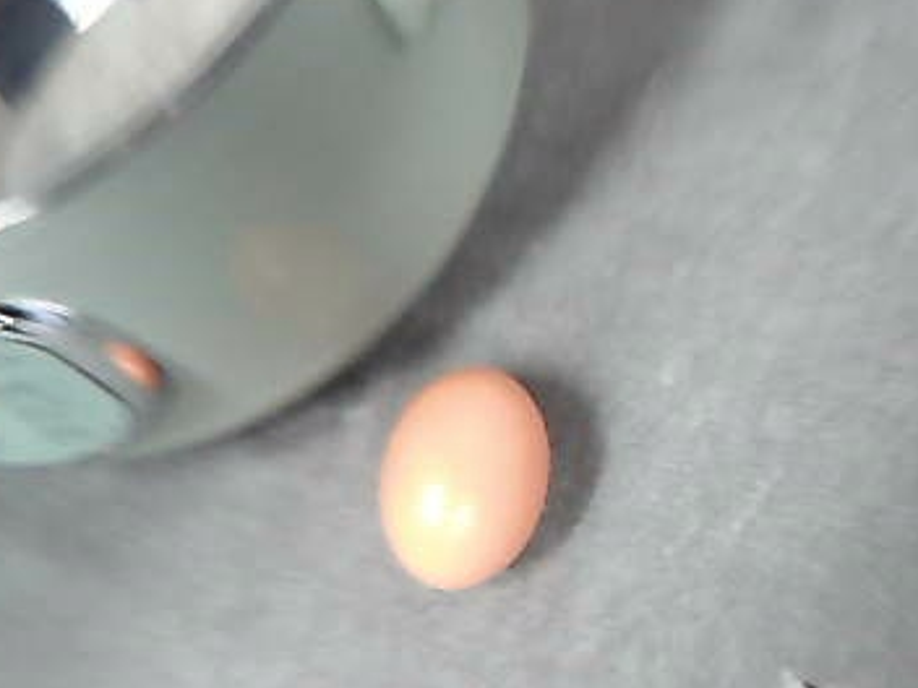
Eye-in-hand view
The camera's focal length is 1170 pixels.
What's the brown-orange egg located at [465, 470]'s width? 4.3 cm
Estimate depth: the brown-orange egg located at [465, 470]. 29.3 cm
